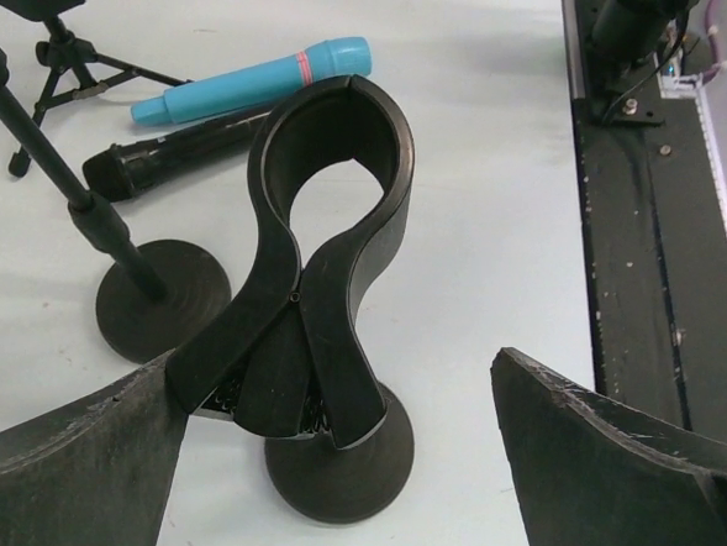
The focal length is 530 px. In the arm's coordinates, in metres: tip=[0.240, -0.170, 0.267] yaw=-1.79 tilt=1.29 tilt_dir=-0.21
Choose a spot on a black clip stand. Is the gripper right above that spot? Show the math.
Black clip stand: at (163, 295)
Where the gripper would land: (341, 365)
Gap right in the picture ≈ -0.156 m
Gap up in the picture ≈ 0.133 m
Picture right, in the arm's axes = (cos(yaw), sin(yaw)) = (cos(-1.79), sin(-1.79)) = (-0.217, -0.976)
Picture up, in the arm's axes = (-sin(yaw), cos(yaw)) = (0.976, -0.217)
Move = gap right × picture right + gap up × picture up = -0.156 × (-0.217, -0.976) + 0.133 × (0.976, -0.217) = (0.164, 0.123) m
Target = tip + move = (0.240, -0.170) + (0.164, 0.123) = (0.404, -0.047) m
Distance to move = √(0.164² + 0.123²) = 0.205 m
Lined up (within 0.02 m)? 0.205 ≥ 0.02, so no
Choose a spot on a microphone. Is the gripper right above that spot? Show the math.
Microphone: at (264, 83)
Where the gripper would land: (341, 365)
Gap right in the picture ≈ -0.084 m
Gap up in the picture ≈ 0.349 m
Picture right, in the arm's axes = (cos(yaw), sin(yaw)) = (cos(-1.79), sin(-1.79)) = (-0.217, -0.976)
Picture up, in the arm's axes = (-sin(yaw), cos(yaw)) = (0.976, -0.217)
Move = gap right × picture right + gap up × picture up = -0.084 × (-0.217, -0.976) + 0.349 × (0.976, -0.217) = (0.359, 0.006) m
Target = tip + move = (0.240, -0.170) + (0.359, 0.006) = (0.599, -0.164) m
Distance to move = √(0.359² + 0.006²) = 0.359 m
Lined up (within 0.02 m)? 0.359 ≥ 0.02, so no
